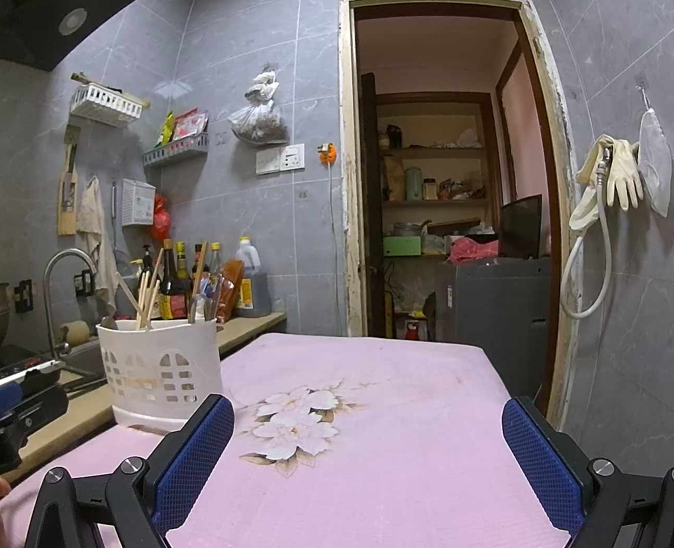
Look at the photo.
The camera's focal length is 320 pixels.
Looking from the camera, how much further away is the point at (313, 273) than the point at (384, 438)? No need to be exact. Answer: 73 cm
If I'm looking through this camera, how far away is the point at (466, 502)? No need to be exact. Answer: 19 cm
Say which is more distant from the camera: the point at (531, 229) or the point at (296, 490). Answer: The point at (531, 229)
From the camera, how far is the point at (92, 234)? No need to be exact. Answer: 78 cm
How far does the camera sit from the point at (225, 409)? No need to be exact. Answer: 10 cm
